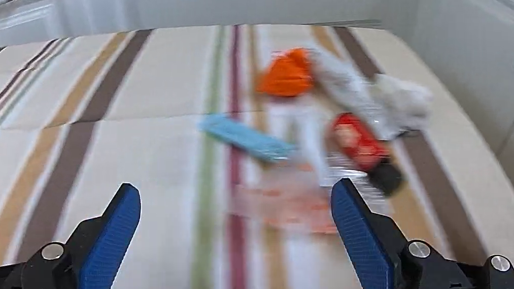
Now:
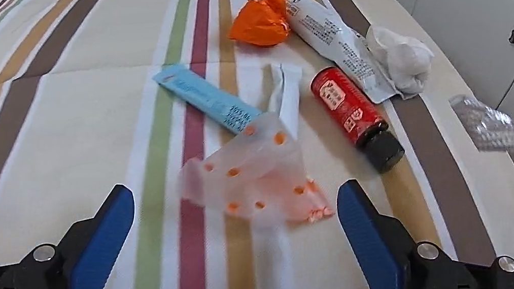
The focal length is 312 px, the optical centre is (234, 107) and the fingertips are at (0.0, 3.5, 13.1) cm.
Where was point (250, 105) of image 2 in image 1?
[282, 142]
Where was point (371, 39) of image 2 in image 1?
[378, 86]
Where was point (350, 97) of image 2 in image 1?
[362, 136]
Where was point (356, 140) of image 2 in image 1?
[367, 171]
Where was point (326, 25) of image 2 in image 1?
[341, 75]
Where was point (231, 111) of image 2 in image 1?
[267, 148]
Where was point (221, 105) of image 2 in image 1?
[259, 143]
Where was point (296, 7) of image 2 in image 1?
[315, 61]
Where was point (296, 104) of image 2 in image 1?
[317, 144]
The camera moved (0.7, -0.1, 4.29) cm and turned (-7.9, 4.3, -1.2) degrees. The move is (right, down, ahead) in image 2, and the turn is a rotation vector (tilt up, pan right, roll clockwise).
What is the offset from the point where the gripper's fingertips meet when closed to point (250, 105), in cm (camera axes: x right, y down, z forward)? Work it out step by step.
In image 1: (282, 142)
Lens distortion: small
Corrected for the turn = (282, 142) rotated by (7.9, -4.3, 1.2) degrees = (258, 99)
Disparity in x = 258 - 250 = 8 px, too small to triangulate
Depth by eye ≈ 17.8 cm
Right of the camera = (x - centre x) × depth / focal length = (250 - 234) × 17.8 / 312 = 0.9 cm
Down from the camera = (y - centre y) × depth / focal length = (105 - 107) × 17.8 / 312 = -0.1 cm
Offset = (right, down, depth) - fingertips = (0.9, -0.1, 17.8) - (0.0, 3.5, 13.1) = (0.9, -3.6, 4.7) cm
Between the fingers? no
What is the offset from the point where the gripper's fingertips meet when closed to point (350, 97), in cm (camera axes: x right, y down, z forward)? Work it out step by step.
In image 1: (362, 136)
Lens distortion: too large to triangulate
Depth by eye ≈ 17.1 cm
Right of the camera ≈ 6.6 cm
Down from the camera ≈ -0.6 cm
Offset = (right, down, depth) - fingertips = (6.6, -0.6, 17.1) - (0.0, 3.5, 13.1) = (6.6, -4.1, 4.0) cm
Between the fingers? no
